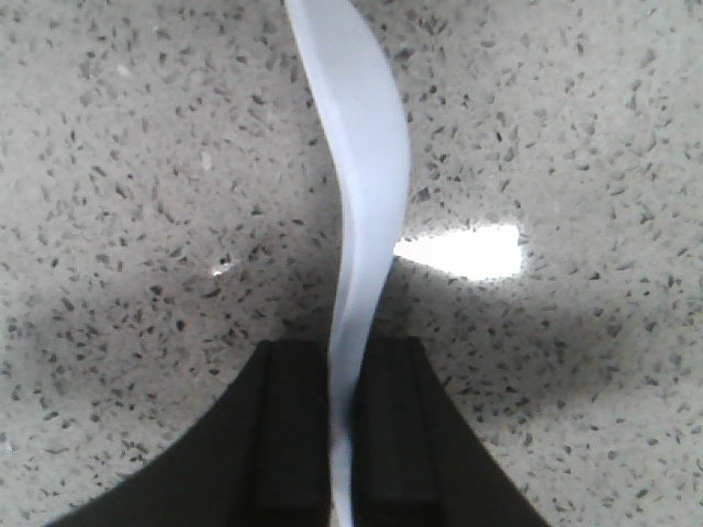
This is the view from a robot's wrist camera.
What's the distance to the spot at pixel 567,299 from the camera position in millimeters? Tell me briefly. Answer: I'd say 133 millimetres.
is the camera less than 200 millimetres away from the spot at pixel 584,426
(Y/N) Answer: Y
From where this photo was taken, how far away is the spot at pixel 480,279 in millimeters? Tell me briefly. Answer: 131 millimetres from the camera.
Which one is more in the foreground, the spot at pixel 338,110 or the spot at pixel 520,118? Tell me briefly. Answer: The spot at pixel 338,110 is closest.
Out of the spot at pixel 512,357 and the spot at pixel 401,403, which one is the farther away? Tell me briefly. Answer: The spot at pixel 512,357 lies farther out.
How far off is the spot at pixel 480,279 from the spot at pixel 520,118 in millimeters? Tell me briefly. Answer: 39 millimetres or so.
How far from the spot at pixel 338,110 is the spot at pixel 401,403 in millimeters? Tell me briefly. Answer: Around 52 millimetres, point to point.
